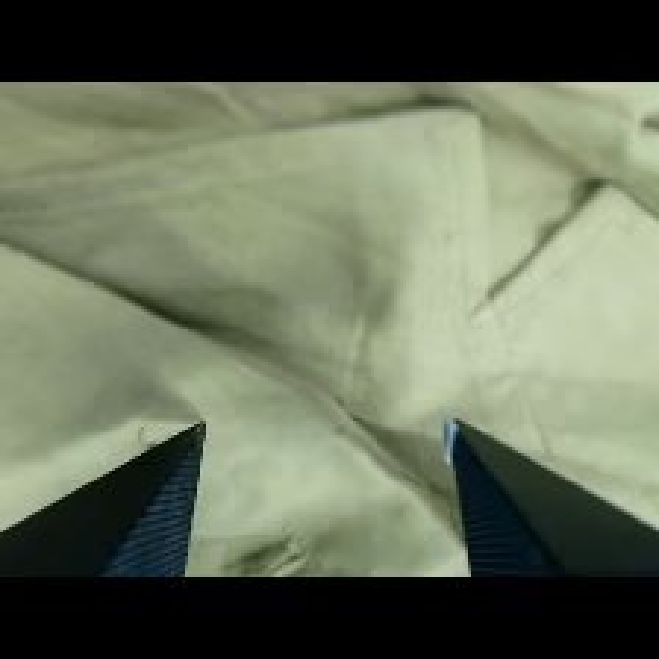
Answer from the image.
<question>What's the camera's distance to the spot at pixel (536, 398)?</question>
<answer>21.5 cm</answer>
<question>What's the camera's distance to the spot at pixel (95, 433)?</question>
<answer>18.9 cm</answer>
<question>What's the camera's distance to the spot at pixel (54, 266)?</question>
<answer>18.6 cm</answer>
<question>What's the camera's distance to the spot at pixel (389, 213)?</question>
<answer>18.4 cm</answer>
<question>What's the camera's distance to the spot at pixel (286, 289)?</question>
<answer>19.3 cm</answer>
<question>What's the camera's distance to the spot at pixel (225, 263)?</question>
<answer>18.8 cm</answer>
